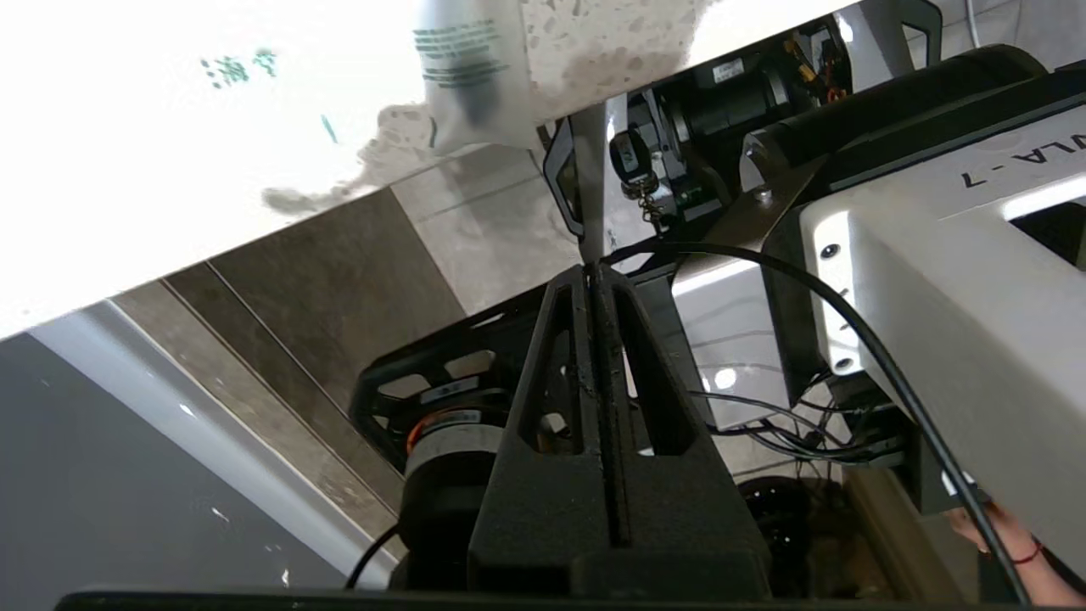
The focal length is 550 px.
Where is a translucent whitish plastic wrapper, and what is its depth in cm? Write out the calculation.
Position in the image: (469, 32)
Edge pixels: (424, 79), (528, 68)
Span in the image = sqrt((528 - 424)**2 + (79 - 68)**2) = 105 px
Real span ~ 3.3 cm
Distance = focal length * real span / span in the image = 550 * 3.3 / 105 = 17.3 cm
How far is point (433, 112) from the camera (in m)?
0.180
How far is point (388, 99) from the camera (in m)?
0.179
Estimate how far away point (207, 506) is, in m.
0.643
